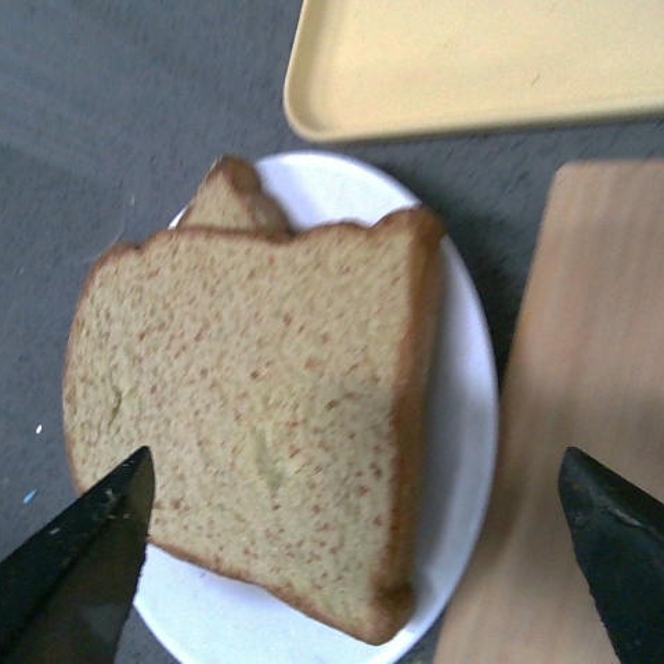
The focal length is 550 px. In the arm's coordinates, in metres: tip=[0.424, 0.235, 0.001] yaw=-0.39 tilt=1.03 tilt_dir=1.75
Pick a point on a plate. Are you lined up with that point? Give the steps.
Plate: pixel (466, 375)
Going straight down, the gripper lands at: (480, 475)
Offset right in the picture ≈ -0.001 m
Offset up in the picture ≈ 0.027 m
Picture right, in the arm's axes = (cos(yaw), sin(yaw)) = (cos(-0.39), sin(-0.39)) = (0.925, -0.380)
Picture up, in the arm's axes = (-sin(yaw), cos(yaw)) = (0.380, 0.925)
Move = offset right × picture right + offset up × picture up = -0.001 × (0.925, -0.380) + 0.027 × (0.380, 0.925) = (0.009, 0.025) m
Goal = tip + move = (0.424, 0.235) + (0.009, 0.025) = (0.433, 0.260) m
Distance to move = √(0.009² + 0.025²) = 0.027 m
Lined up (within 0.02 m)? 0.027 ≥ 0.02, so no
